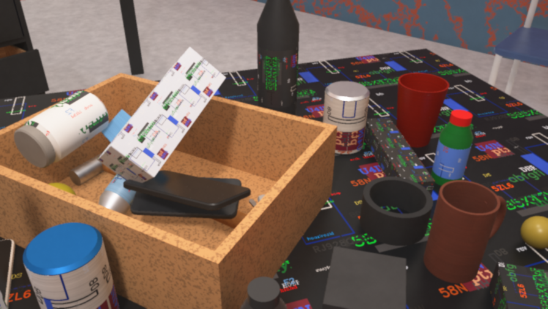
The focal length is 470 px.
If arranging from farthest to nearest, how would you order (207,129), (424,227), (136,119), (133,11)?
(133,11)
(207,129)
(424,227)
(136,119)

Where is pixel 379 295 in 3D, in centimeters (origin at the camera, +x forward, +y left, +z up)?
(52.9, -11.9, -15.8)

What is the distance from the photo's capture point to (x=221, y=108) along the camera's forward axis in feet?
2.388

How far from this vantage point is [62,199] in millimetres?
512

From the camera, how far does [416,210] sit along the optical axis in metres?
0.671

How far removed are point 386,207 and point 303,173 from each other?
7.18 inches

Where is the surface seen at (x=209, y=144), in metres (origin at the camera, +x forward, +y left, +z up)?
(0.777, 0.107, 0.016)

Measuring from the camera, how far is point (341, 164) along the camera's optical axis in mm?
794

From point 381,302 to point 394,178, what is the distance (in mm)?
210

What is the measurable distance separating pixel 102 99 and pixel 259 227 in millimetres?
420

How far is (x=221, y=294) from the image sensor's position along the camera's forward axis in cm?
45.5

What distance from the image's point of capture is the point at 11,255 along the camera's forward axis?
0.597m

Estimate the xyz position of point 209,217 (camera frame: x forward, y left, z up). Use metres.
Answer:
(0.612, 0.084, -0.082)

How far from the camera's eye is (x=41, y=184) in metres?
0.534

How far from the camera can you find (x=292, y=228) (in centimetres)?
59.8

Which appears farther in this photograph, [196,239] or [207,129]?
[207,129]

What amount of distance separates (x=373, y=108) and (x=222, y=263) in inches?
24.47

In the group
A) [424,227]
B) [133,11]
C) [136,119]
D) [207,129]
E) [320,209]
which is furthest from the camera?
[133,11]

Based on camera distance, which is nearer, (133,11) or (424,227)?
(424,227)

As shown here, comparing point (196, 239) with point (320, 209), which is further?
point (320, 209)

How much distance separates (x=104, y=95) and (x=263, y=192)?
0.311 metres

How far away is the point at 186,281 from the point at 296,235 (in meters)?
0.188

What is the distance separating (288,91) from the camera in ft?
2.864
